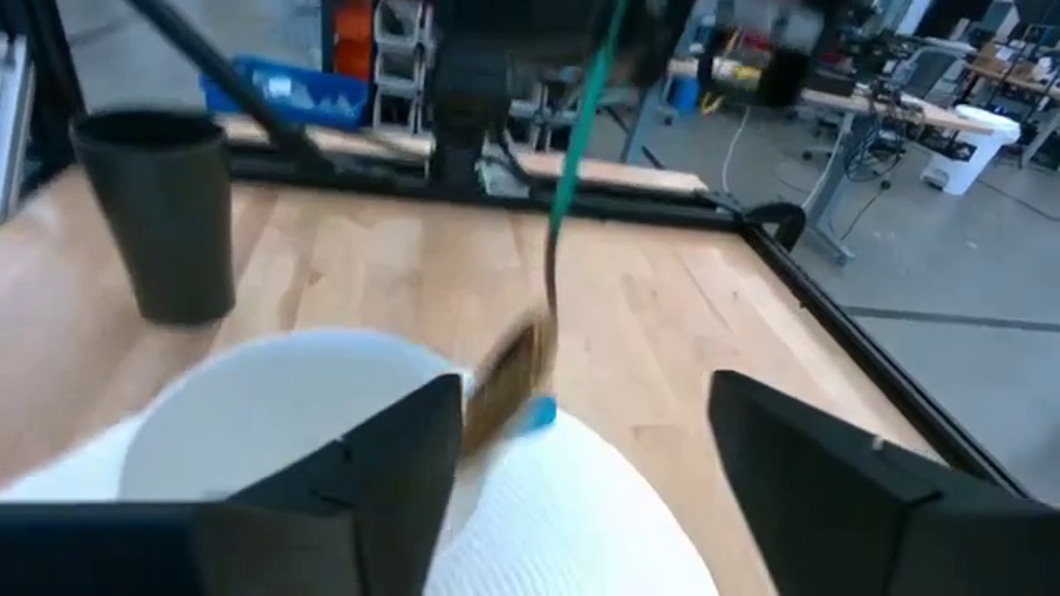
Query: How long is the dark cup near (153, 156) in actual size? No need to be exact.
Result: ~0.14 m
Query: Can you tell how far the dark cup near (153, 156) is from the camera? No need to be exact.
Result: ~0.29 m
